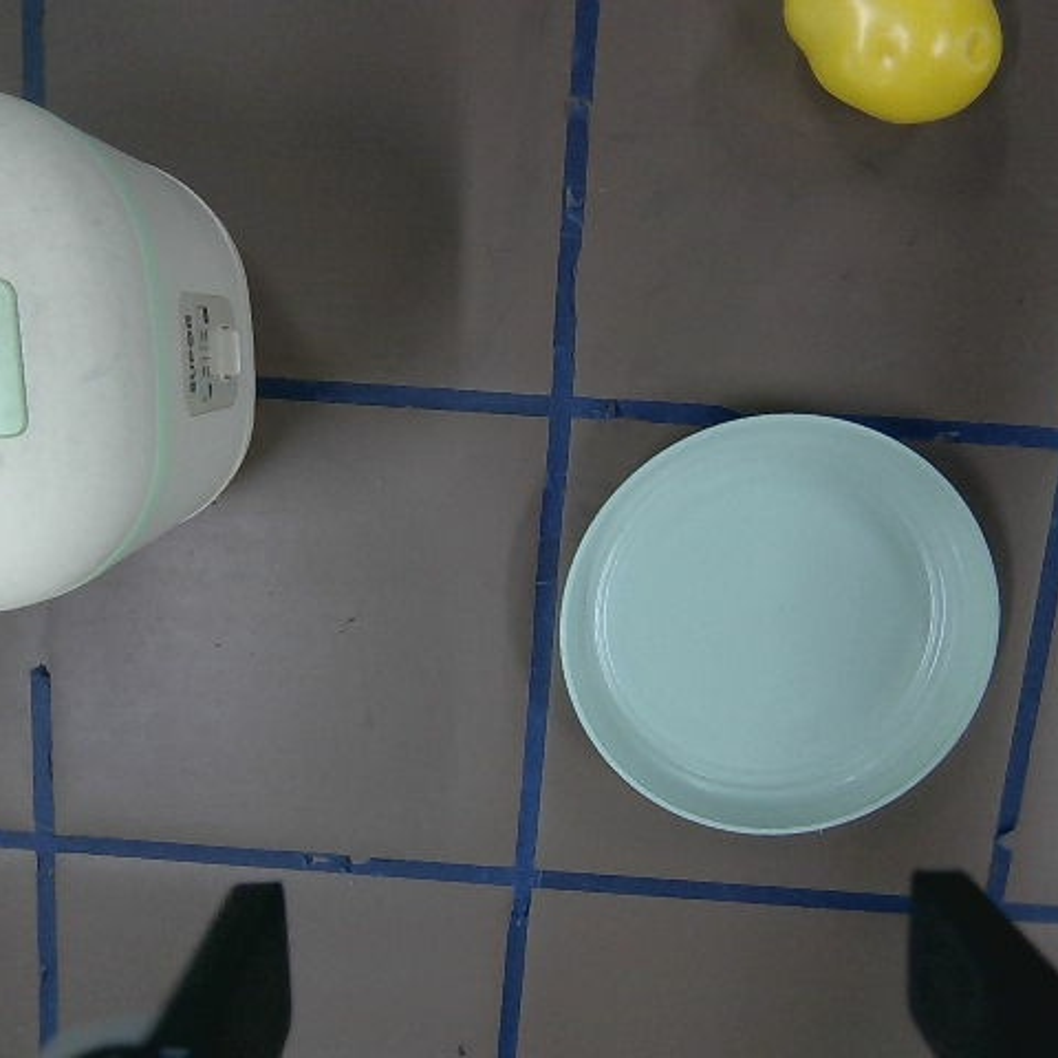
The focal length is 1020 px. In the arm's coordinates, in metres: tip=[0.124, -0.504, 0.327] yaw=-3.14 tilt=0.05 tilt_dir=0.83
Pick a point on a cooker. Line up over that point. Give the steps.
Cooker: at (5, 351)
Going straight down, the gripper lands at: (568, 569)
Offset right in the picture ≈ -0.163 m
Offset up in the picture ≈ 0.093 m
Picture right, in the arm's axes = (cos(yaw), sin(yaw)) = (cos(-3.14), sin(-3.14)) = (-1.000, -0.002)
Picture up, in the arm's axes = (-sin(yaw), cos(yaw)) = (0.002, -1.000)
Move = offset right × picture right + offset up × picture up = -0.163 × (-1.000, -0.002) + 0.093 × (0.002, -1.000) = (0.163, -0.093) m
Goal = tip + move = (0.124, -0.504) + (0.163, -0.093) = (0.287, -0.597) m
Length of the move = √(0.163² + (-0.093)²) = 0.188 m
Lined up to begin with (within 0.02 m)? 0.188 ≥ 0.02, so no
